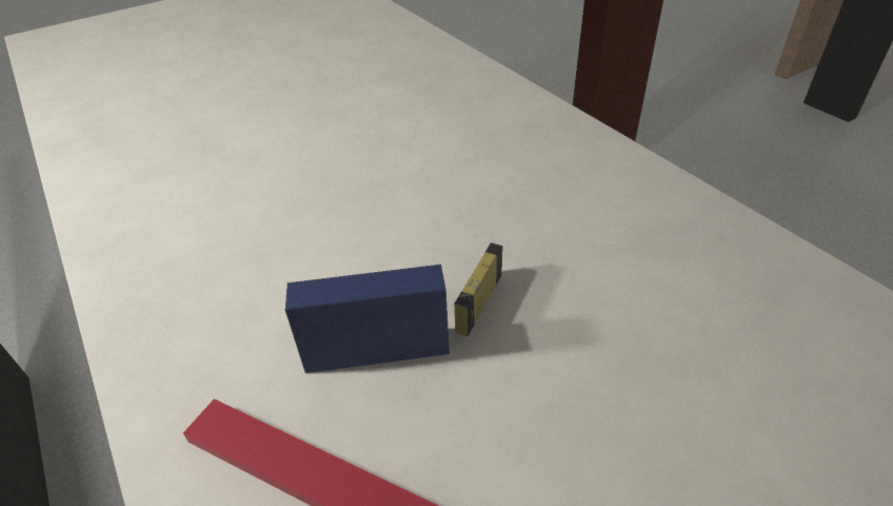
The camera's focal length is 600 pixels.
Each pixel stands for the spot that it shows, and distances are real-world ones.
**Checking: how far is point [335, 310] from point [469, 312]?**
11.2 centimeters

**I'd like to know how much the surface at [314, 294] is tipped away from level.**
0 deg

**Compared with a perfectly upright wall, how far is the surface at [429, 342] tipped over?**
0 deg

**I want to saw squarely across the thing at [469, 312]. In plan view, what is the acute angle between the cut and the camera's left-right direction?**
27 deg

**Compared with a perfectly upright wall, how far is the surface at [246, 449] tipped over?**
90 deg

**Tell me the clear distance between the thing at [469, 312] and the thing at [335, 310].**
0.8 centimeters

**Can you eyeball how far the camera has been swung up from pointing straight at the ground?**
48 deg

